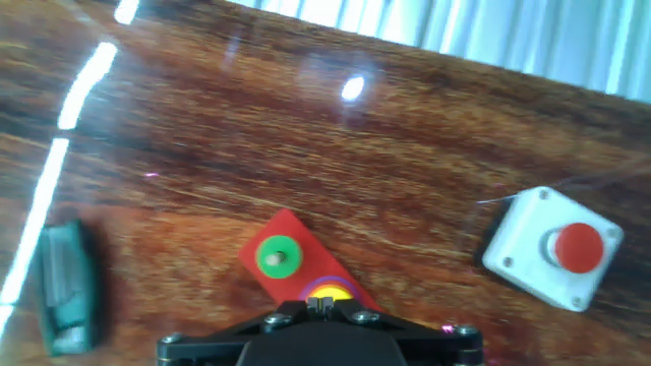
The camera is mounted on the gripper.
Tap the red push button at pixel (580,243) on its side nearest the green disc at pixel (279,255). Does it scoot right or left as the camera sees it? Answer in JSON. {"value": "right"}
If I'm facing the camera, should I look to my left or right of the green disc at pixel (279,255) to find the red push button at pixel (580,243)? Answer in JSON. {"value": "left"}
